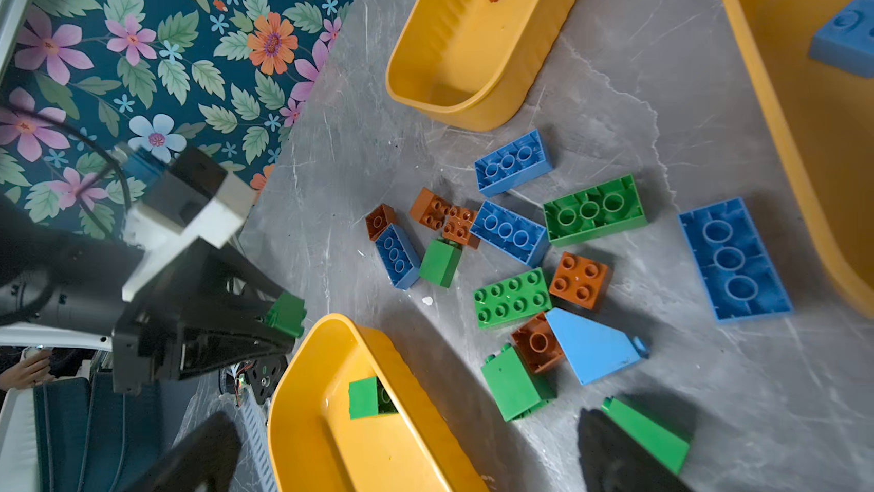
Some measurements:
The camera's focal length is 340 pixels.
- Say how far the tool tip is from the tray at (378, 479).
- 0.299 meters.
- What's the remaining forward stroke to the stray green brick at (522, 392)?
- 0.106 meters.
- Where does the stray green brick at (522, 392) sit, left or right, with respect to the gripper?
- Right.
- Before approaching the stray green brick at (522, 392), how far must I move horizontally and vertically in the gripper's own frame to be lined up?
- Right: 0.087 meters, down: 0.117 meters.
